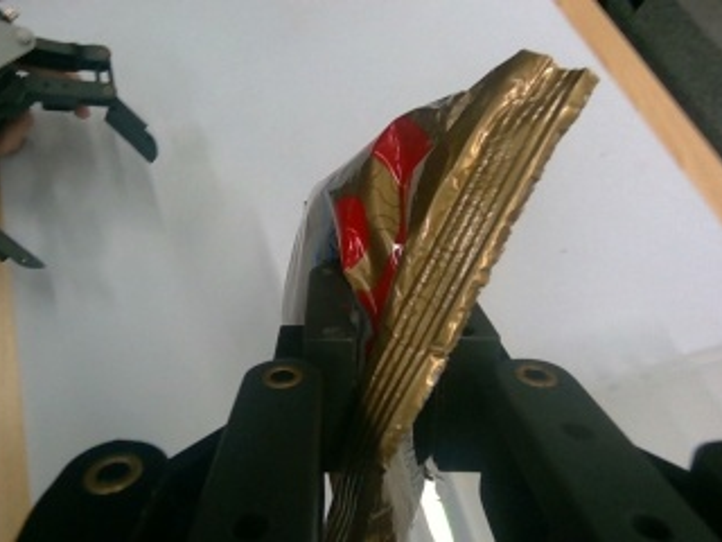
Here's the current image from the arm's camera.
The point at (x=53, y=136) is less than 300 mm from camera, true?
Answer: no
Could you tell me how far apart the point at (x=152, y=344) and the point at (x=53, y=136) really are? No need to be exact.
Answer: Measured in 3D, the distance from the point at (x=152, y=344) to the point at (x=53, y=136) is 187 mm.
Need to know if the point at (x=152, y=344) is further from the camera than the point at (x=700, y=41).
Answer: no
